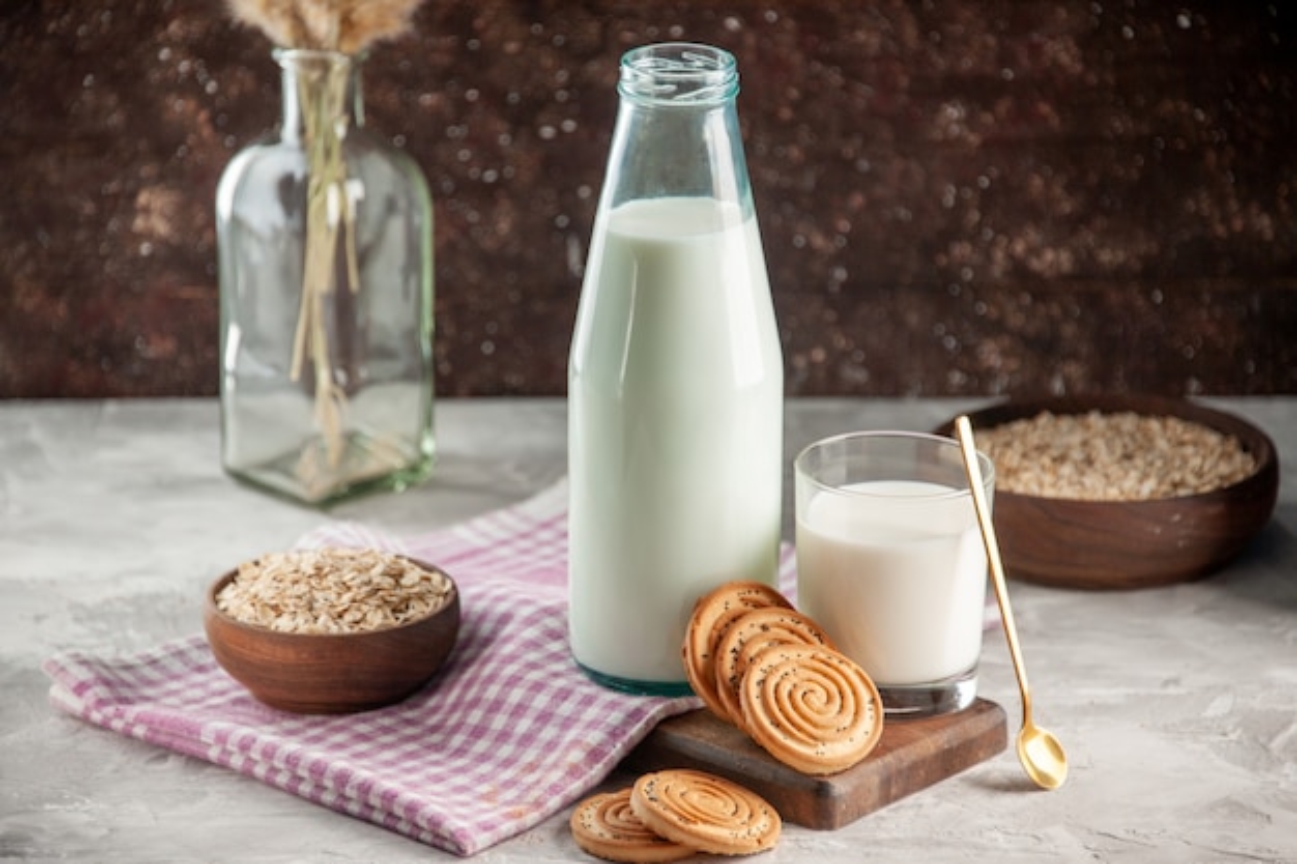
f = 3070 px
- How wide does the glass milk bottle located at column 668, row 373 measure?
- Just about 0.3 ft.
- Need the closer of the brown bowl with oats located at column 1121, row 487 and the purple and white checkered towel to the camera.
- I'd say the purple and white checkered towel.
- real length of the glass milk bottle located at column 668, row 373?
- 0.9 ft, roughly.
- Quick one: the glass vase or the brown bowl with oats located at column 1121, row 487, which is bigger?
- I'd go with the glass vase.
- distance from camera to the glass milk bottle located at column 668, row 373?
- Its depth is about 4.1 ft.
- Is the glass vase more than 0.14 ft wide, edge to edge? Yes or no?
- Yes.
